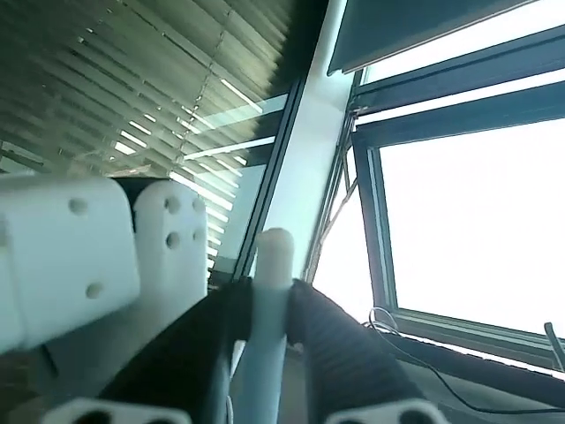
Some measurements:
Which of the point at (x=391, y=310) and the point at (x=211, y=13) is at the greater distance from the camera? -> point at (x=391, y=310)
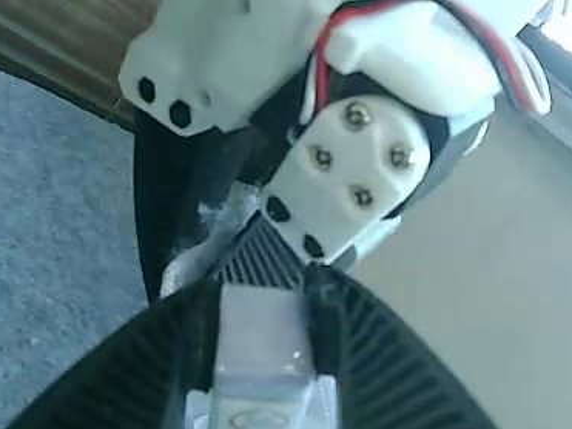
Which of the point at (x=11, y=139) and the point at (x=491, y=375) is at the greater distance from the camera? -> point at (x=491, y=375)
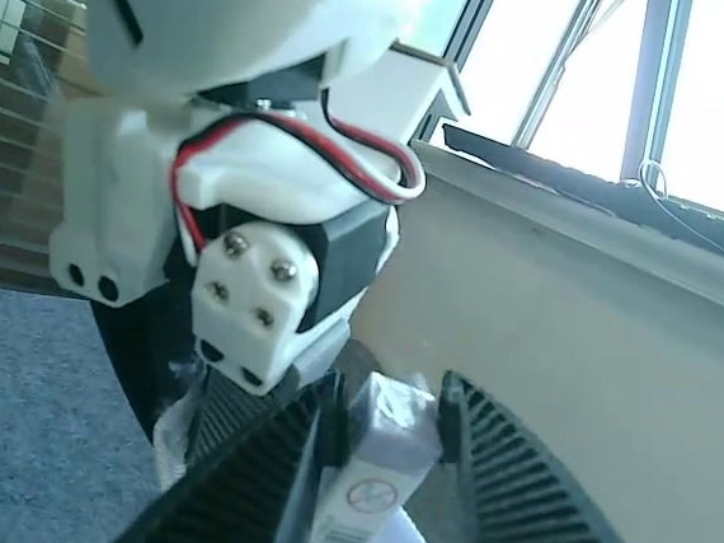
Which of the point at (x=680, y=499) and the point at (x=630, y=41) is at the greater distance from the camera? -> point at (x=630, y=41)
